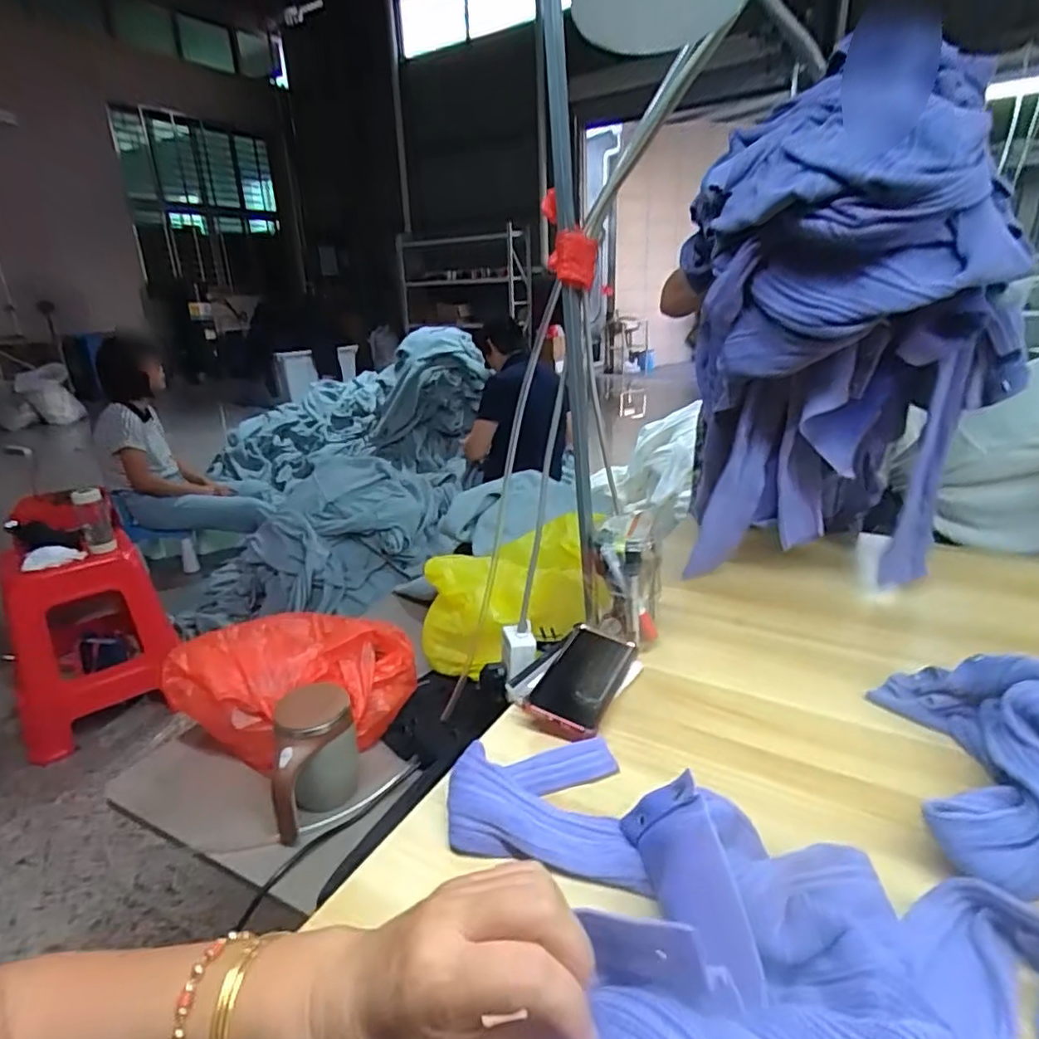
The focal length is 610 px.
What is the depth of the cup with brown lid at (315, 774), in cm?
74.8
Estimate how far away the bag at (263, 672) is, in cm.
89.8
